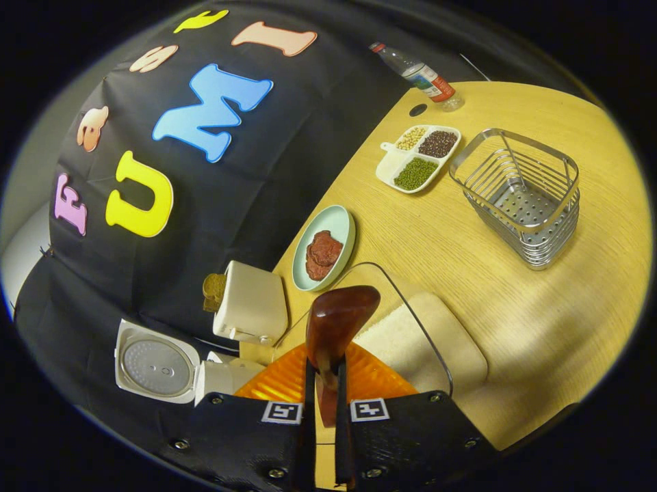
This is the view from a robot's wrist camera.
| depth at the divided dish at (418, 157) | 34.0 centimetres. |
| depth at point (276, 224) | 78.2 centimetres. |
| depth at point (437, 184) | 30.2 centimetres. |
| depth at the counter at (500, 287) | 17.2 centimetres. |
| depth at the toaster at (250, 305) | 45.9 centimetres. |
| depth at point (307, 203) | 75.7 centimetres. |
